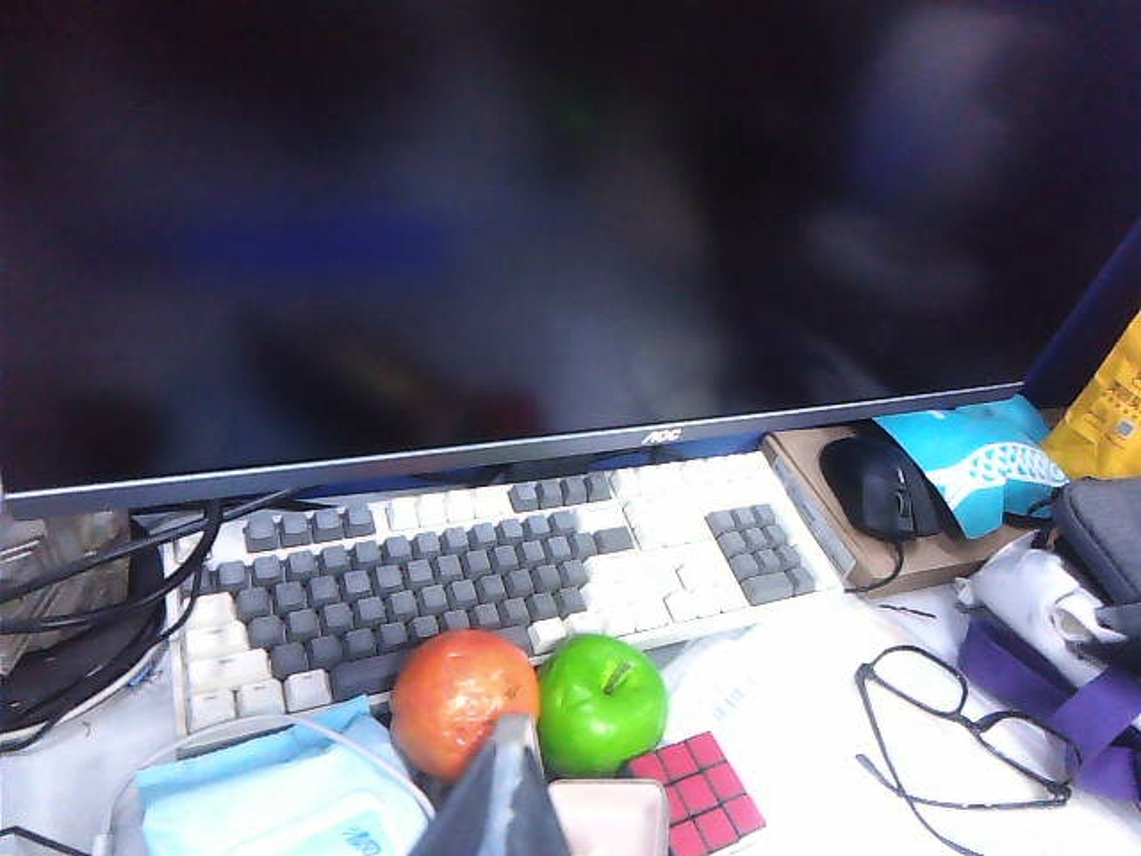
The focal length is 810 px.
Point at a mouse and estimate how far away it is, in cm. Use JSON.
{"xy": [883, 487], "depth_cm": 66.4}
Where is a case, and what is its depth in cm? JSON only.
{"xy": [615, 823], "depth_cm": 38.2}
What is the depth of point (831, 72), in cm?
33.1
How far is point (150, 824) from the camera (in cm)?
37.3
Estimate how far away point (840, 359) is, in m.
0.477
